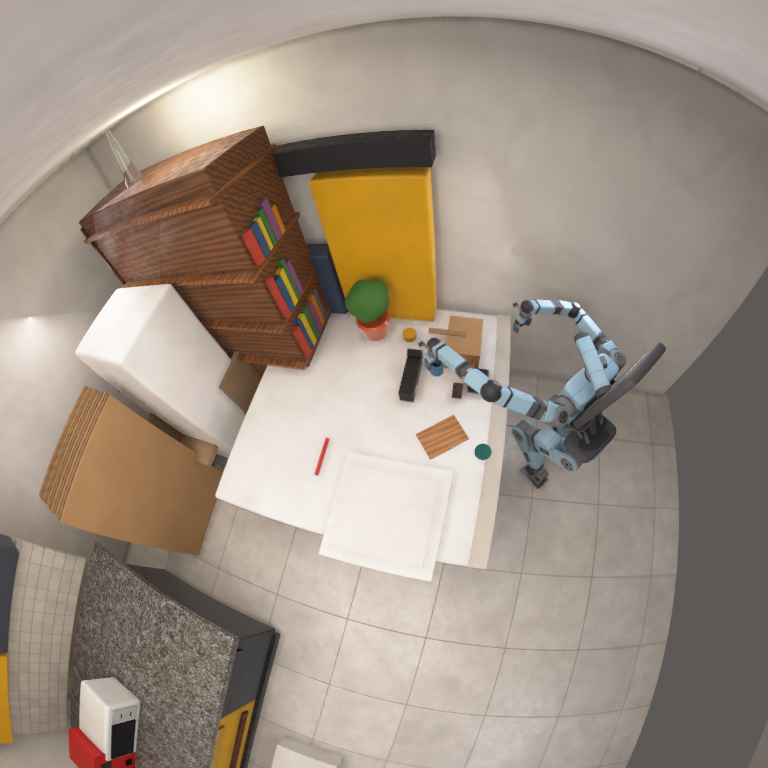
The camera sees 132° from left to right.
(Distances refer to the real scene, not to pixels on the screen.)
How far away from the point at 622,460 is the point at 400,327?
2.224m

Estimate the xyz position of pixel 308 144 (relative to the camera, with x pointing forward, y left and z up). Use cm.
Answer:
(140.1, 39.4, 124.9)

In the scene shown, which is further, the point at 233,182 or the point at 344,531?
the point at 344,531

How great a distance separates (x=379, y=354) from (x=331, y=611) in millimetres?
1966

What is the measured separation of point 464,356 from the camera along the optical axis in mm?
1981

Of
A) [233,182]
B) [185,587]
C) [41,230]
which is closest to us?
[233,182]

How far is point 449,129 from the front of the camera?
1.294 meters

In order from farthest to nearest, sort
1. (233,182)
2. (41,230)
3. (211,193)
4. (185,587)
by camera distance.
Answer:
(185,587) > (41,230) > (233,182) > (211,193)

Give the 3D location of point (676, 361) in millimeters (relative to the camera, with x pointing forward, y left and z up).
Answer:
(2120, -2549, 196)

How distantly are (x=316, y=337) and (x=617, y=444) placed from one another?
267.2 centimetres

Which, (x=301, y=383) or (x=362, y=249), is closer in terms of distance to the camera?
(x=362, y=249)

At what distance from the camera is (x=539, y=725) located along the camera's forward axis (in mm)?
1350

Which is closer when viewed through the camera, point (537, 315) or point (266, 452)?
point (266, 452)

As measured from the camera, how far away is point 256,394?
2.247 metres

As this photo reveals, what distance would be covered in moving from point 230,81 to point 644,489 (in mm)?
4130

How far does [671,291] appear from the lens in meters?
1.620

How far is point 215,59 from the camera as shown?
0.654 meters

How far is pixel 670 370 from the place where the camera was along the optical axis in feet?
7.333

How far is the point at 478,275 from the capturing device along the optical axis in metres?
2.102

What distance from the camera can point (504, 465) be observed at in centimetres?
251.4

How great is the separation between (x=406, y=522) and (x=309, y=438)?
0.789 metres

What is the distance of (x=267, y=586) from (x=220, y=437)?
1.268 meters

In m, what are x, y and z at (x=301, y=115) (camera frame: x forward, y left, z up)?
(1.346, 0.442, 1.438)
